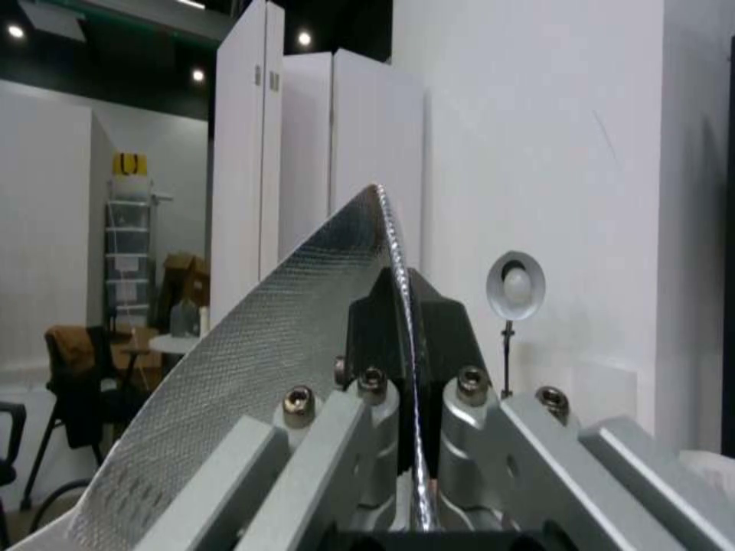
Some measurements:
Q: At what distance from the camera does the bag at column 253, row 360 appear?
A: About 17.0 centimetres.
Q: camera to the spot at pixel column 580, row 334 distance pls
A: About 96.8 centimetres.
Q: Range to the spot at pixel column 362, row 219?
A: About 16.3 centimetres.
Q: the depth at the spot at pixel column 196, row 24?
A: About 389.7 centimetres.
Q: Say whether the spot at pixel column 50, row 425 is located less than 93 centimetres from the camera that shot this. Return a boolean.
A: False
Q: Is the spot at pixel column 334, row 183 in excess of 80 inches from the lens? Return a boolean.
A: False
